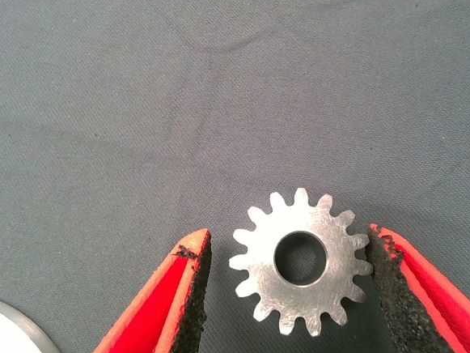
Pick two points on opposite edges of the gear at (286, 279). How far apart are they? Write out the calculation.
Real span ≈ 3.5 cm
Edges: (257, 320), (333, 217)
Apparent span = sqrt((333 - 257)^2 + (320 - 217)^2) = 128 px
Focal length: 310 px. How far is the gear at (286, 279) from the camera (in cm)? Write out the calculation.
Distance from the camera = focal length * real span / apparent span = 310 * 3.5 / 128 = 8.5 cm
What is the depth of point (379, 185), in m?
0.122
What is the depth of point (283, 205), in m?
0.094
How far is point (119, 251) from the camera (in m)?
0.117
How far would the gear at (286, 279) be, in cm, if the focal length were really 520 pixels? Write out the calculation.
Distance from the camera = focal length * real span / apparent span = 520 * 3.5 / 128 = 14.2 cm
